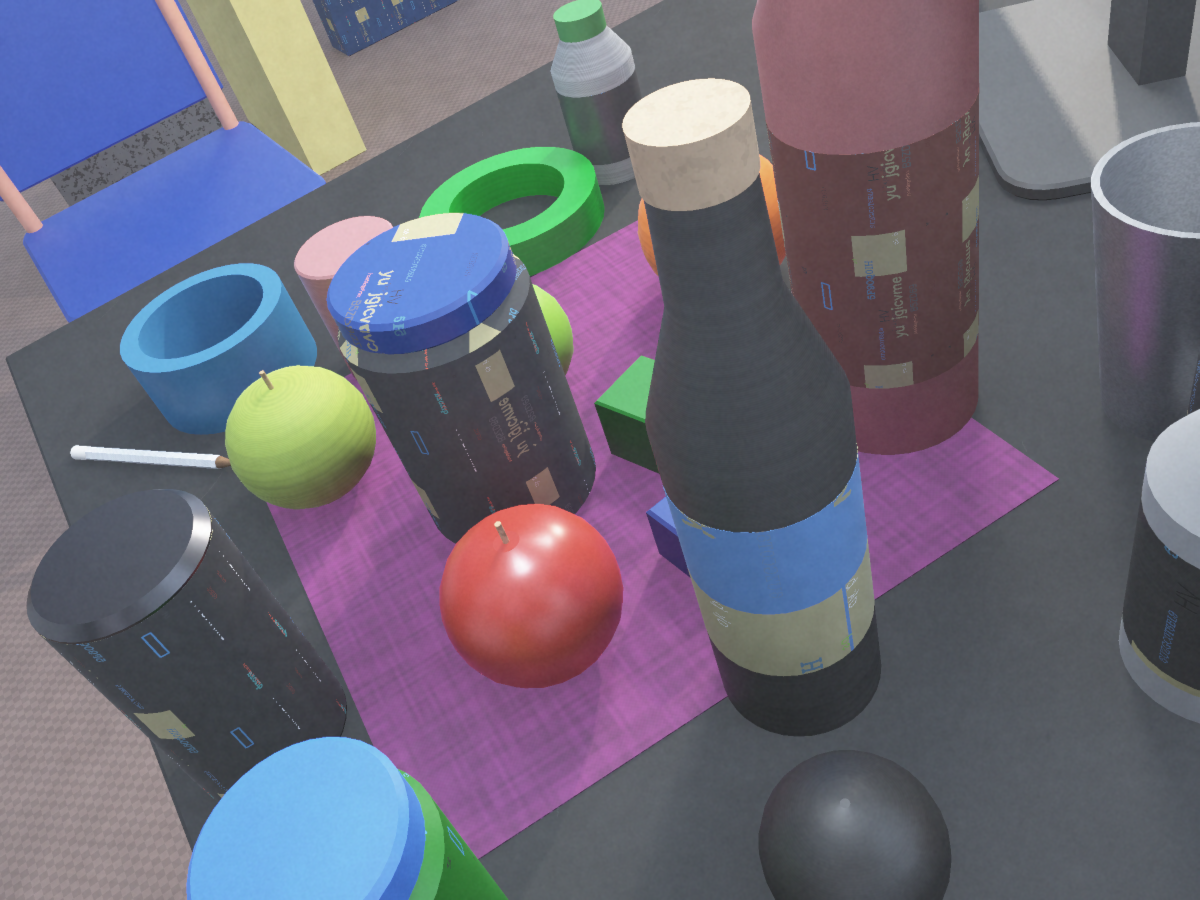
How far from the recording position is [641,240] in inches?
21.63

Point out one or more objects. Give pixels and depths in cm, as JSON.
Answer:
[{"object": "ball", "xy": [853, 832], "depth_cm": 29.4}, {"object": "bottle", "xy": [751, 426], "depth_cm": 27.8}]

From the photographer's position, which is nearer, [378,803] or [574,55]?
[378,803]

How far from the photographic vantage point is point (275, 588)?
49.9 centimetres

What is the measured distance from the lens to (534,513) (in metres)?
0.401

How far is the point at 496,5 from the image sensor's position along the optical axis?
3.276m

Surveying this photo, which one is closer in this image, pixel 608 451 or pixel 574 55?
pixel 608 451

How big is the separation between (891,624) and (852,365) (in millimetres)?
106

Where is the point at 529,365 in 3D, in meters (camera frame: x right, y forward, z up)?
(-0.028, 0.421, 0.034)

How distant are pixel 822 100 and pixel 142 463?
0.432 metres

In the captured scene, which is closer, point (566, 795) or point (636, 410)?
point (566, 795)

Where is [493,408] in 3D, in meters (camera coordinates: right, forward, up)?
(-0.042, 0.417, 0.017)

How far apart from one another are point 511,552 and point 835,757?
136 mm

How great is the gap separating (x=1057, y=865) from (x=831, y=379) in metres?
0.174

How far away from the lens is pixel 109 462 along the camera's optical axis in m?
0.606

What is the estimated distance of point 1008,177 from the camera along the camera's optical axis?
569mm

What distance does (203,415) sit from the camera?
1.936ft

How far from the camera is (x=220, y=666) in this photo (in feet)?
1.189
